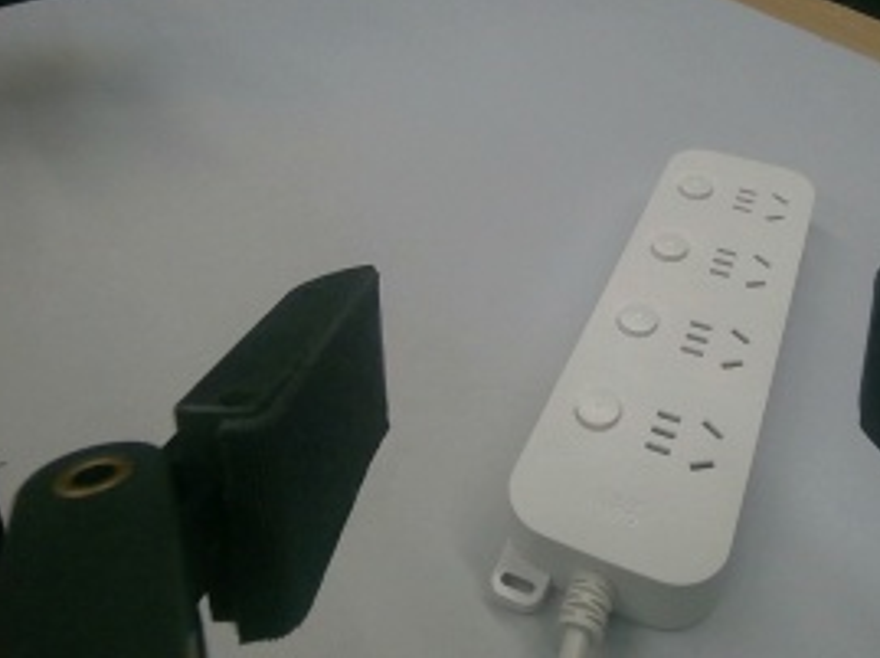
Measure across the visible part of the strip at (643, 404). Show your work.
Real size ≈ 6.6 cm
Opposite edges: (557, 383), (757, 433)
Apparent size = √((757 − 557)² + (433 − 383)²) = 206 px
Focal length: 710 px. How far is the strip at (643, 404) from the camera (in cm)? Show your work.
Distance = focal length × real size ÷ apparent size = 710 × 6.6 ÷ 206 = 22.7 cm
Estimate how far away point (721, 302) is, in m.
0.266
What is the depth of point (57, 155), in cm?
38.4
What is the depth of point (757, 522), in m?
0.239
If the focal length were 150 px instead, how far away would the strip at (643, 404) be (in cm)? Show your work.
Distance = focal length × real size ÷ apparent size = 150 × 6.6 ÷ 206 = 4.8 cm
